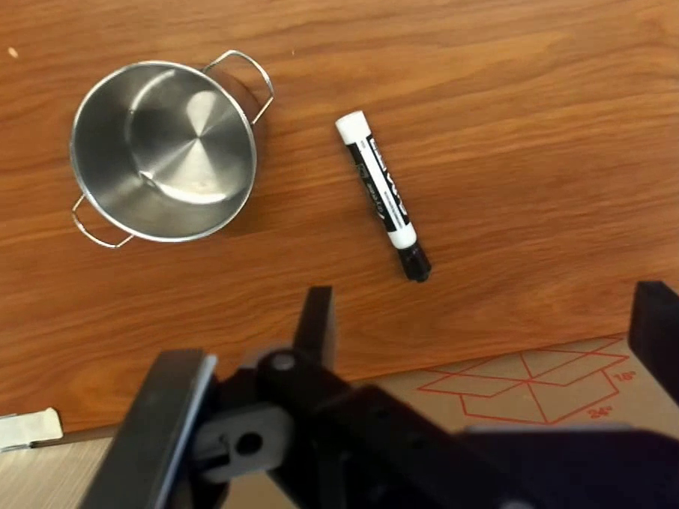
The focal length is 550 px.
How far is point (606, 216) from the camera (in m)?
0.382
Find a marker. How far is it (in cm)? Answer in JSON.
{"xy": [384, 190], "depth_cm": 35.0}
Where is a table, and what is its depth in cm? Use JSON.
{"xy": [547, 157], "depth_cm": 36.7}
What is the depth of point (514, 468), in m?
0.078
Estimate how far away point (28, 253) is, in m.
0.375
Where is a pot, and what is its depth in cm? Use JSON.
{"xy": [165, 149], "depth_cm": 35.3}
